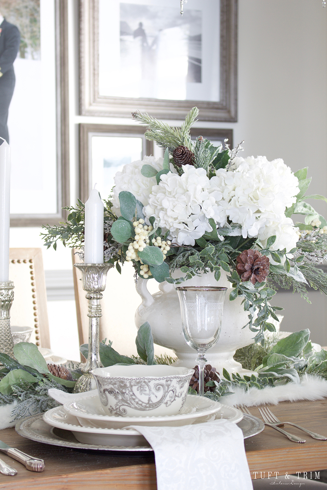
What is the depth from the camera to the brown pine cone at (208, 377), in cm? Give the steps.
Opposite edges: (190, 380), (220, 380)
True size parallel to the image plane ≈ 5.3 cm
Size in the image = 220 - 190 = 30 px
Focal length ≈ 1070 px
Distance from the camera = focal length × true size / size in the image = 1070 × 5.3 / 30 = 189.0 cm
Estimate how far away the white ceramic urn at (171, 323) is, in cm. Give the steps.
Opposite edges: (135, 320), (248, 320)
True size parallel to the image plane ≈ 21.5 cm
Size in the image = 248 - 135 = 113 px
Distance from the camera = focal length × true size / size in the image = 1070 × 21.5 / 113 = 203.6 cm
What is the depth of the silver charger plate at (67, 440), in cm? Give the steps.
Opposite edges: (15, 429), (261, 431)
True size parallel to the image plane ≈ 38.0 cm
Size in the image = √((261 - 15)² + (431 - 429)²) = 246 px
Distance from the camera = focal length × true size / size in the image = 1070 × 38.0 / 246 = 165.3 cm
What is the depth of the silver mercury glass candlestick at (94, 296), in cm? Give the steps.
Opposite edges: (94, 263), (93, 389)
True size parallel to the image plane ≈ 22.1 cm
Size in the image = √((94 - 93)² + (389 - 263)²) = 126 px
Distance from the camera = focal length × true size / size in the image = 1070 × 22.1 / 126 = 187.7 cm
